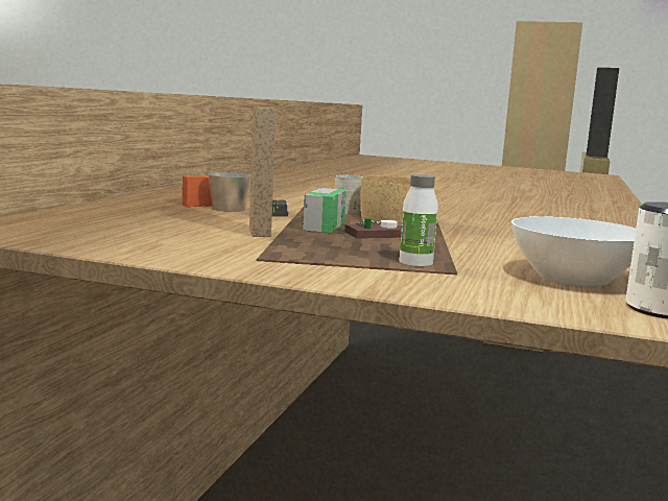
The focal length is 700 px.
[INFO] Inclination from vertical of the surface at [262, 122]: 0 deg
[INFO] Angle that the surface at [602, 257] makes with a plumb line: 27 deg
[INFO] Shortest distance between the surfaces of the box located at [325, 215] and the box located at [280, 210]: 67 millimetres
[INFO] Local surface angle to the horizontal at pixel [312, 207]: 90 deg
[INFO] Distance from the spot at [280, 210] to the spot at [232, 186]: 91 millimetres
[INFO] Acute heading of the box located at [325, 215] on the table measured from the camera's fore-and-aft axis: 13 deg
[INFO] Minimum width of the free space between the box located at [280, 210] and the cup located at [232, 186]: 37 millimetres
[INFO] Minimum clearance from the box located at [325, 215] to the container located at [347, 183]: 96 millimetres
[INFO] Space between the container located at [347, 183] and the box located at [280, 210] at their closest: 87 millimetres
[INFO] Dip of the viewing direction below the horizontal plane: 12 deg
